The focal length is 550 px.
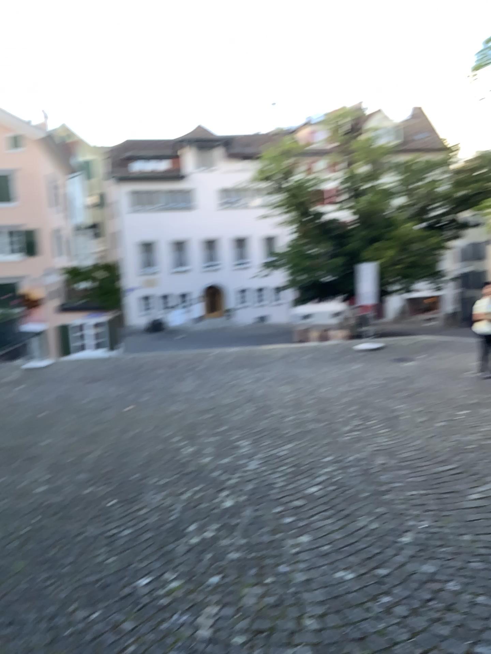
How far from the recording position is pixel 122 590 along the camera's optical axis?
2.60m

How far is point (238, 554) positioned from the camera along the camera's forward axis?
286 centimetres

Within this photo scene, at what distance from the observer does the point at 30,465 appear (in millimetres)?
4898

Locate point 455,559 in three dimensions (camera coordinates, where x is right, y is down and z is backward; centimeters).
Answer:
(103, 117, -267)

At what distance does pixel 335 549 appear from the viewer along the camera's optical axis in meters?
2.86

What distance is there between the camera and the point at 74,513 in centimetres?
365

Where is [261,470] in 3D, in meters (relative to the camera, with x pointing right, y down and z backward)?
(0.13, 1.19, -4.35)

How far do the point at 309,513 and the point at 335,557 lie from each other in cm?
60

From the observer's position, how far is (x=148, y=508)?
3.65m

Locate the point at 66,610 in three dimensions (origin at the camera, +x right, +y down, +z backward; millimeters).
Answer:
(-797, 1304, -2455)

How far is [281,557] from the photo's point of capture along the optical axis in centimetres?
280

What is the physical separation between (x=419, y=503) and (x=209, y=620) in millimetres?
1702

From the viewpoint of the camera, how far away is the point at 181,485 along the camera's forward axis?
13.4ft

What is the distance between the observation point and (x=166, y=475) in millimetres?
4348

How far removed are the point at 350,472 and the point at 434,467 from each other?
633 mm
